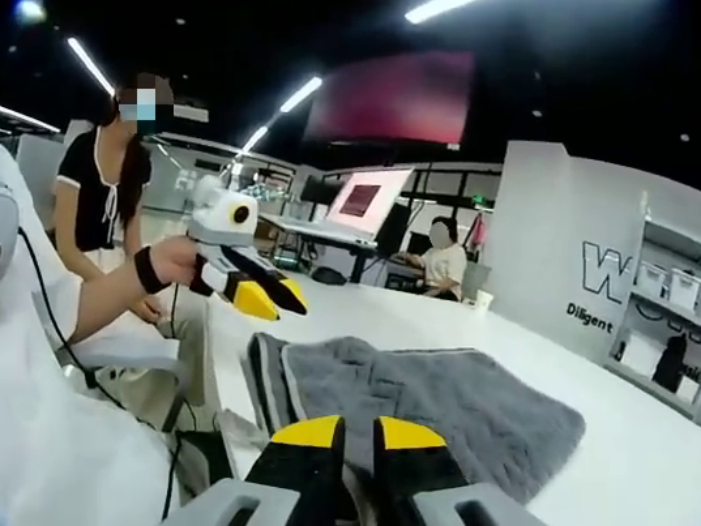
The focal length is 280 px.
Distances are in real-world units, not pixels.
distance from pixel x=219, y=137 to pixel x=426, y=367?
It's about 6338 mm.

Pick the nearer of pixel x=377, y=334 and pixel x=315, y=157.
I'd say pixel x=377, y=334.

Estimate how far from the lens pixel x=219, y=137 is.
The depth is 5105 mm.

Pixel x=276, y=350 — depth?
Pixel x=276, y=350 sits about 236 mm away.

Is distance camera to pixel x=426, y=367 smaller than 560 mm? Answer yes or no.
yes

